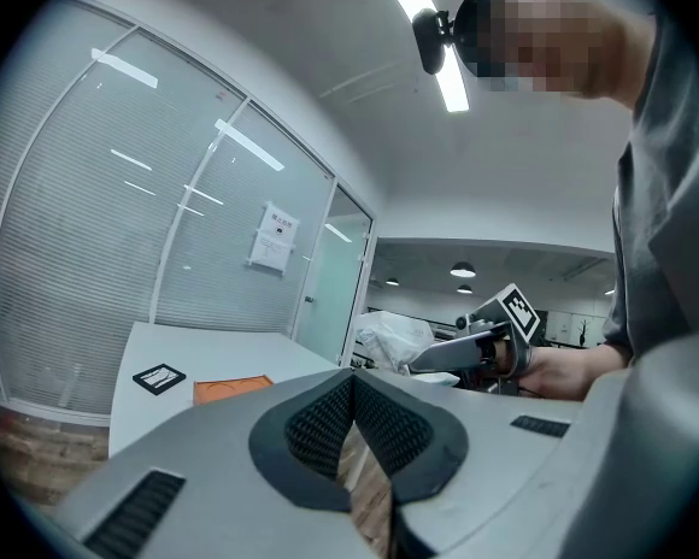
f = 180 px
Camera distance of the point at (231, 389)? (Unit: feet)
1.5 feet
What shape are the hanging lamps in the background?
Dome-shaped
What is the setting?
It is an indoor, office-like room with glass partition walls.
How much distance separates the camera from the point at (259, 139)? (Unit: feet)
3.6 feet
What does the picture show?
A wide-angle view over gripper jaws shows a person with a blurred face holding a device with a black-and-white marker, beside a white table and glass partitions.
